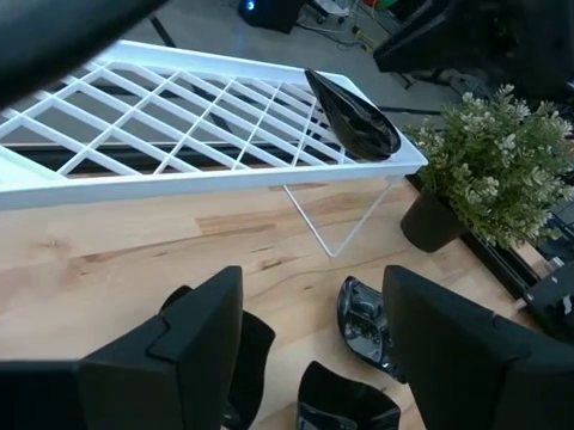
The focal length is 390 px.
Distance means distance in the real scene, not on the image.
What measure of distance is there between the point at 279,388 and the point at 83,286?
0.179m

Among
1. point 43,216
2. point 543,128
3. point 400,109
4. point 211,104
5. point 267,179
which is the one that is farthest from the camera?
point 400,109

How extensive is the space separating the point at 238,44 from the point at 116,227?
279.3 cm

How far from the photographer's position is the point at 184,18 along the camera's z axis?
2.742 metres

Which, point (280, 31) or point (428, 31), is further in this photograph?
point (280, 31)

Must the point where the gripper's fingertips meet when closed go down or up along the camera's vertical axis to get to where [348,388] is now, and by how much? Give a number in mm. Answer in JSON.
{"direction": "down", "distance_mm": 121}

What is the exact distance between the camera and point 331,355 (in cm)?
36.3

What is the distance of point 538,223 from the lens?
17.09 inches

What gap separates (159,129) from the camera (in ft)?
0.799

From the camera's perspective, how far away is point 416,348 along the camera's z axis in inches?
3.40

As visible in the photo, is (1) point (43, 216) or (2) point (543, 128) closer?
(1) point (43, 216)

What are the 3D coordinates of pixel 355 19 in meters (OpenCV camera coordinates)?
(0.746, -2.130, 4.237)

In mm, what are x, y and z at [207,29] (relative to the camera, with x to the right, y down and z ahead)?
(-576, -1342, 2789)

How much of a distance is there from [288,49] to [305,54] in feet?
0.562

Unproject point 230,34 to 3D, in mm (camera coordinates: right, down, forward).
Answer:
(-426, -1354, 2894)

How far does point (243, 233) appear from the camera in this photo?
0.421 m

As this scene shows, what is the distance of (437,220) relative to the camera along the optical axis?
20.12 inches

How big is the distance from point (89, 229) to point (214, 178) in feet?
0.596

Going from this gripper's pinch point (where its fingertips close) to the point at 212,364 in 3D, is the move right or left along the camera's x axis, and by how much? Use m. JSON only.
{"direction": "left", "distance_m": 0.023}

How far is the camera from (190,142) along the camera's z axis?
245 millimetres

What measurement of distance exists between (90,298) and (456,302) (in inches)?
11.60

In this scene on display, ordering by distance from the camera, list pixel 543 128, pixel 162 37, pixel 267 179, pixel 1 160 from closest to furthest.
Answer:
pixel 1 160 → pixel 267 179 → pixel 543 128 → pixel 162 37

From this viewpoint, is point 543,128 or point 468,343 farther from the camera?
point 543,128

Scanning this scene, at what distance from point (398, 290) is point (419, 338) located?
0.043ft

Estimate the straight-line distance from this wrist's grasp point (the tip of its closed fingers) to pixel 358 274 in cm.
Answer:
35.9

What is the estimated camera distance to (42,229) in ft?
1.056

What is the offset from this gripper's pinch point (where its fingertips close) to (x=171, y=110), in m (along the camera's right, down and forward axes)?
(-0.087, -0.092, 0.154)
